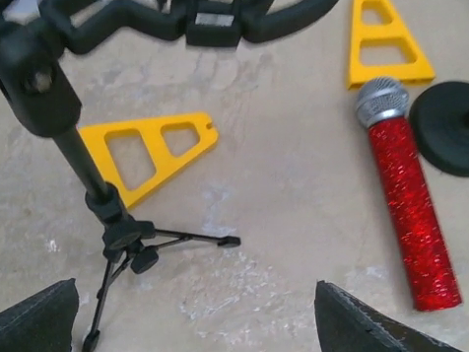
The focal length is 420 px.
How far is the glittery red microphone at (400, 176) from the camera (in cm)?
39.4
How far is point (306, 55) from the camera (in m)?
0.47
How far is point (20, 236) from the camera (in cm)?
39.3
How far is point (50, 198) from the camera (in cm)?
40.5
